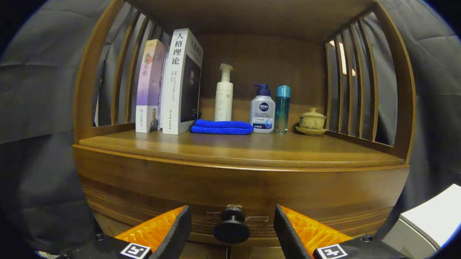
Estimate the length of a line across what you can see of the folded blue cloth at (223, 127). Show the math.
Real span ≈ 13.4 cm
Edges: (191, 126), (253, 129)
Span in pixels = √((253 − 191)² + (129 − 126)²) = 62 px
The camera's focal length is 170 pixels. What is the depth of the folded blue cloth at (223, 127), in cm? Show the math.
Depth = focal length × real span / span in pixels = 170 × 13.4 / 62 = 36.7 cm
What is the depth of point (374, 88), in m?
0.256
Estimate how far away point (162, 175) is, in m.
0.186
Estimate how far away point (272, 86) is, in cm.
51.4
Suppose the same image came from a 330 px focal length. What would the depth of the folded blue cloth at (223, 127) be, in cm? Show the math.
Depth = focal length × real span / span in pixels = 330 × 13.4 / 62 = 71.3 cm
